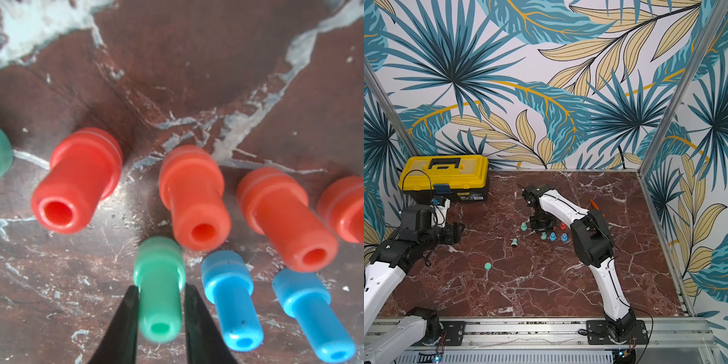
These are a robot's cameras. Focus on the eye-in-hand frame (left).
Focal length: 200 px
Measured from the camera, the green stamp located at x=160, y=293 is 87 mm away.
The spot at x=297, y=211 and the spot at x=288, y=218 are 5 mm apart.
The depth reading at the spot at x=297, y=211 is 79 mm.
